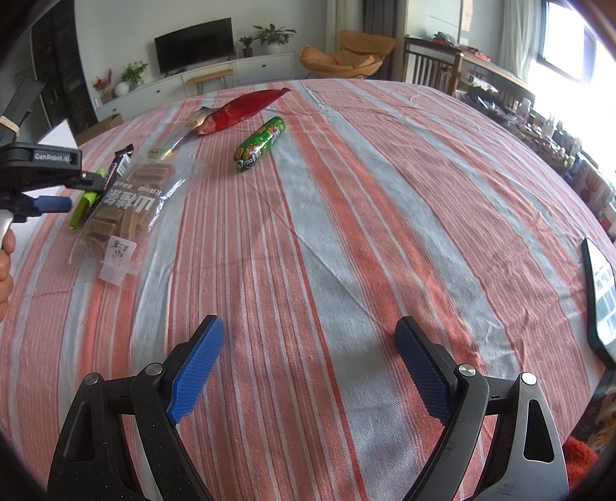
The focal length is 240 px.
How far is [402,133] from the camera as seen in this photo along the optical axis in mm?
269

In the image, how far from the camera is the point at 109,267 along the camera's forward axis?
141 millimetres

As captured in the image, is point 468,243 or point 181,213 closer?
point 468,243

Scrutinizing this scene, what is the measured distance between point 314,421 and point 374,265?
9.3 cm

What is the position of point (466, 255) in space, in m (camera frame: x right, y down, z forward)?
(0.111, 0.003, 0.146)

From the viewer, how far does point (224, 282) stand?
0.445ft

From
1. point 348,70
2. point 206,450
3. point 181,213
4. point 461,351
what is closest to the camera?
point 206,450

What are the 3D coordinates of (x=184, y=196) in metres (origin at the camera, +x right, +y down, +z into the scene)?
(-0.107, -0.047, 0.190)

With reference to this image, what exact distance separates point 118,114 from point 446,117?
303.4cm

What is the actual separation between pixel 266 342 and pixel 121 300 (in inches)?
4.14

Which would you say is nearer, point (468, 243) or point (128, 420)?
point (128, 420)

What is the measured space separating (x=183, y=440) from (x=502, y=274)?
218mm

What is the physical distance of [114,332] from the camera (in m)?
0.110

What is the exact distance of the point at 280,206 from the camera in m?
0.178

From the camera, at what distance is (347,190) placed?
0.620 feet

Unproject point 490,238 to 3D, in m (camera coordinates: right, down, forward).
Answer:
(0.146, -0.010, 0.156)

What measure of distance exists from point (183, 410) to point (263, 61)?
2831 millimetres

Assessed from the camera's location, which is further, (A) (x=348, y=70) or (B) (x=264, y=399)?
(A) (x=348, y=70)

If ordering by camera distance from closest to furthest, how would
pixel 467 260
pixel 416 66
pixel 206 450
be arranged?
pixel 206 450 → pixel 467 260 → pixel 416 66

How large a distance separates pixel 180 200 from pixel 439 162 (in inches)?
10.25

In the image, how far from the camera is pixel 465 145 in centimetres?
26.5

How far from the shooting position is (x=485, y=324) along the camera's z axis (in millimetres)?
113

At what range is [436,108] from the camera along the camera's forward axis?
0.374 m
